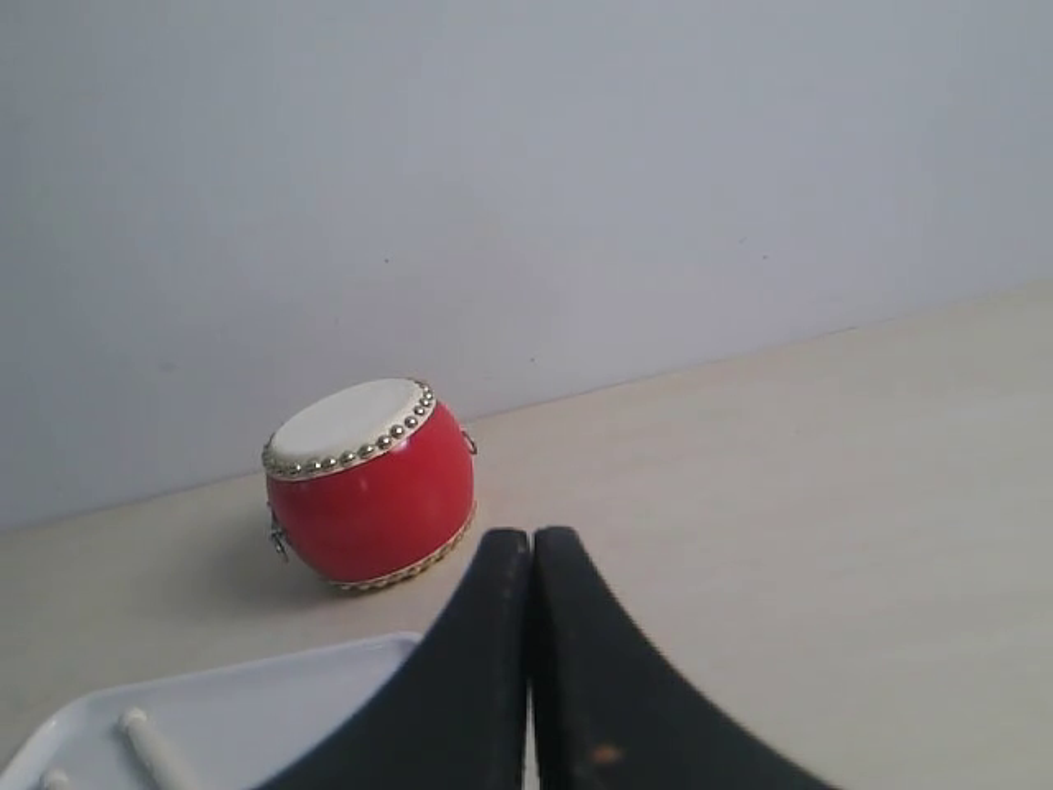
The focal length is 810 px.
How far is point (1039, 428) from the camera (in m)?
0.465
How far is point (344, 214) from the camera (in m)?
0.646
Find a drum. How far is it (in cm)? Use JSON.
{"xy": [371, 481], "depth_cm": 48.5}
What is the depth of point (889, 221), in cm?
61.0
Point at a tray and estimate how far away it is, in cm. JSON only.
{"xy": [236, 723], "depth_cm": 45.0}
